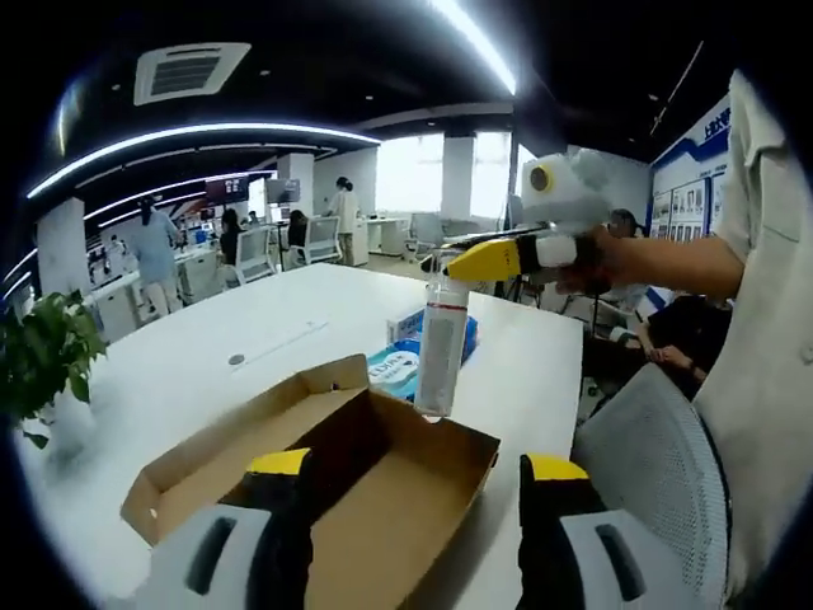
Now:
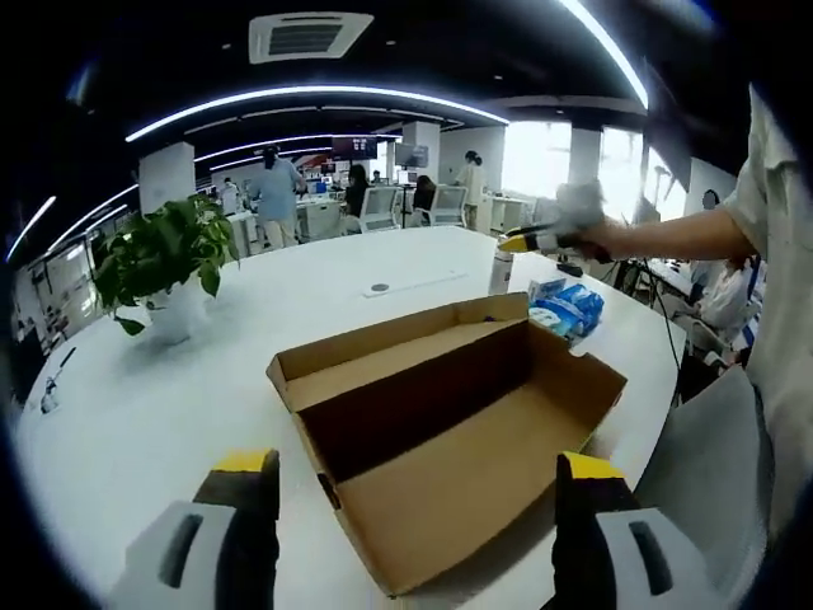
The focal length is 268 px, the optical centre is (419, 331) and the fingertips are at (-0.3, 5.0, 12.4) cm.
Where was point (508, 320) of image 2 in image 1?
[352, 390]
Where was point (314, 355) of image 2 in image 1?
[172, 466]
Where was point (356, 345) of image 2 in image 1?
[205, 448]
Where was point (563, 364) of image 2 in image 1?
[421, 431]
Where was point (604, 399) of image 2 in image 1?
[478, 462]
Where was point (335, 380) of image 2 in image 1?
[186, 500]
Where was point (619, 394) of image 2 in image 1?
[495, 454]
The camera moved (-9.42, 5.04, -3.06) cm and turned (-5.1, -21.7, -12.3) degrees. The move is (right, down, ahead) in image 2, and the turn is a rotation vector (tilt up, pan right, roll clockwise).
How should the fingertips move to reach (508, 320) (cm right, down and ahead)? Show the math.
In image 1: (352, 390)
Lens distortion: too large to triangulate
Depth ≈ 34.4 cm
Right of the camera ≈ 12.0 cm
Down from the camera ≈ -1.4 cm
From the fingertips = (right, down, depth) − fingertips = (12.0, -1.4, 34.4) − (-0.3, 5.0, 12.4) = (12.3, -6.4, 22.0) cm
Between the fingers? no
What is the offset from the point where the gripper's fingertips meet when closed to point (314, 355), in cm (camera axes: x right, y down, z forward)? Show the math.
In image 1: (172, 466)
Lens distortion: too large to triangulate
Depth ≈ 33.8 cm
Right of the camera ≈ -14.0 cm
Down from the camera ≈ 3.2 cm
From the fingertips = (right, down, depth) − fingertips = (-14.0, 3.2, 33.8) − (-0.3, 5.0, 12.4) = (-13.7, -1.8, 21.4) cm
Between the fingers? no
